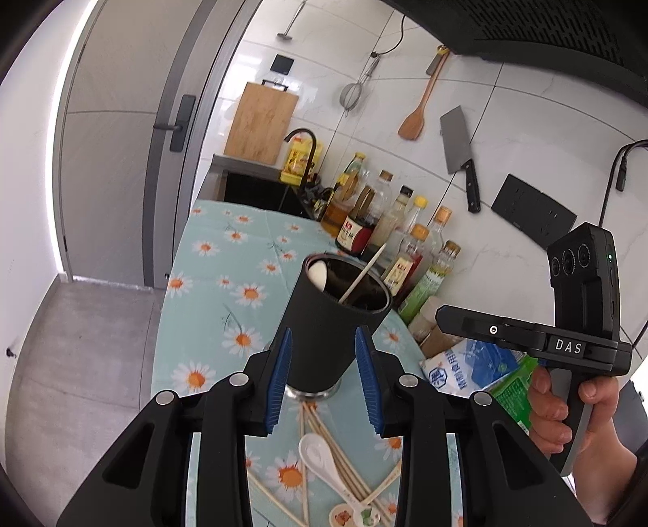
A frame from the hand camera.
From the lens, the surface at (267, 455) is about 0.22 m away.
The surface at (455, 311) lies at a distance from the surface at (500, 214) of about 0.38 m.
The surface at (355, 480) appears at a camera distance of 0.22 m.
The surface at (169, 275) has a depth from the camera of 1.32 m.
